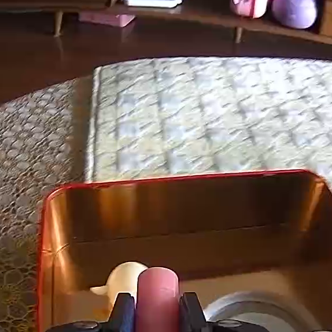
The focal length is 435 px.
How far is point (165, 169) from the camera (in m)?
0.371
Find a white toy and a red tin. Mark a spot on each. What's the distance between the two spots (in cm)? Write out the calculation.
White toy: pixel (125, 278), depth ≈ 24.8 cm
Red tin: pixel (329, 239), depth ≈ 26.9 cm
Difference in the image plane ≈ 13.3 cm
Depth difference = 26.9 − 24.8 = 2.1 cm
Straight-line distance = √(difference in the image plane² + depth difference²) = √(13.3² + 2.1²) = 13.5 cm
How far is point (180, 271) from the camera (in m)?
0.285
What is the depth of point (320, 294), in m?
0.270
